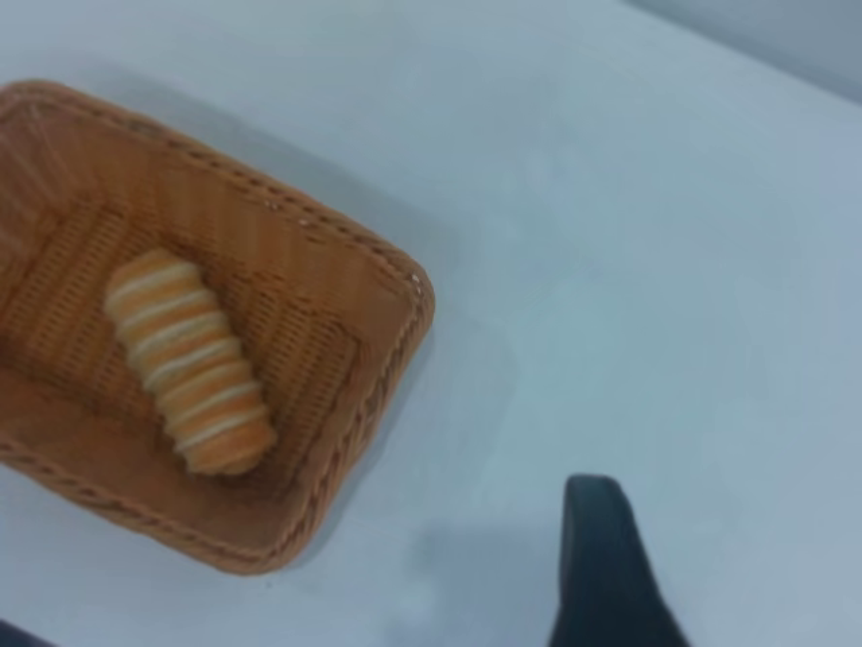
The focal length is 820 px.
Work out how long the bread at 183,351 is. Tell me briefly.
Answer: I'd guess 5.9 in.
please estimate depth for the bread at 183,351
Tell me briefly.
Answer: Depth: 19.5 in.
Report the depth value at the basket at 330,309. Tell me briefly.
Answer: Looks like 21.4 in.
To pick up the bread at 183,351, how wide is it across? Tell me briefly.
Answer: About 2.4 in, judging by the image.
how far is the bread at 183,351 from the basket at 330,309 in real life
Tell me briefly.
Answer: The distance is about 3.9 in.
